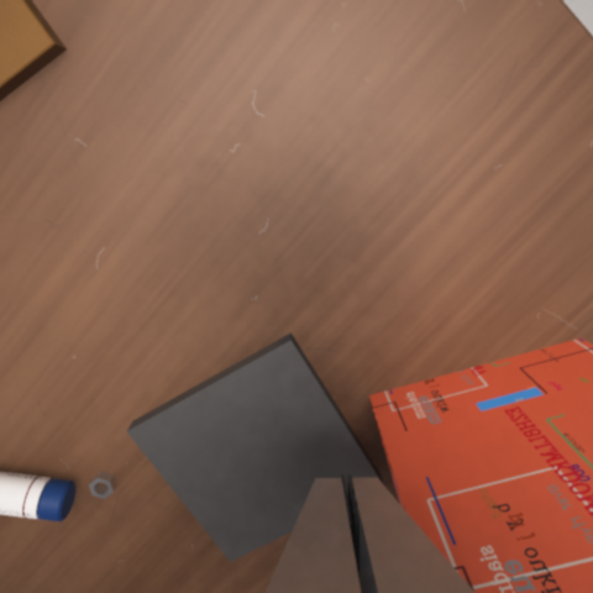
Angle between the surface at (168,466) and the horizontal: 0 deg
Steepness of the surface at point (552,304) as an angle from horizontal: 0 deg
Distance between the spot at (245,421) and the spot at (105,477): 7.0 cm
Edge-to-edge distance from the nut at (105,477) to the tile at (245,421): 2.3 cm
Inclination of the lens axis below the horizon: 73 deg
